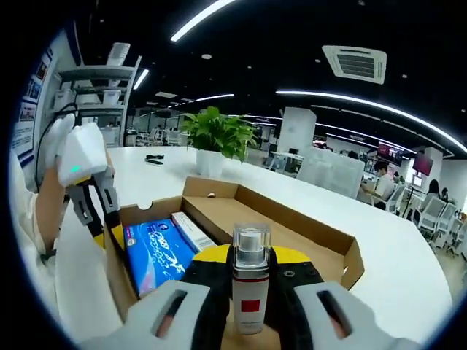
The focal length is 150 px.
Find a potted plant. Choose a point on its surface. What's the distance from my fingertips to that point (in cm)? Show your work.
Where the fingertips would meet: pixel (258, 240), depth ≈ 12.8 cm
Potted plant: pixel (220, 136), depth ≈ 65.8 cm
Ahead = object depth − fingertip depth = 65.8 − 12.8 = 53.0 cm
Right of the fingertips ≈ -12.5 cm
Down from the fingertips ≈ -23.7 cm
Total distance = √(ahead² + right² + down²) = √(53.0² + (-12.5)² + (-23.7)²) = 59.4 cm
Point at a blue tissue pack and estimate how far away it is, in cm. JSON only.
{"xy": [159, 254], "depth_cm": 15.9}
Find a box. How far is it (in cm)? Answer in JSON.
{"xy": [333, 251], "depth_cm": 22.7}
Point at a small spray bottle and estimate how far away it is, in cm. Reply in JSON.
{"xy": [252, 238], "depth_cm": 10.0}
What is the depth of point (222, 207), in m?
0.291
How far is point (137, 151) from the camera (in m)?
1.078
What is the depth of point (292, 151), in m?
4.838
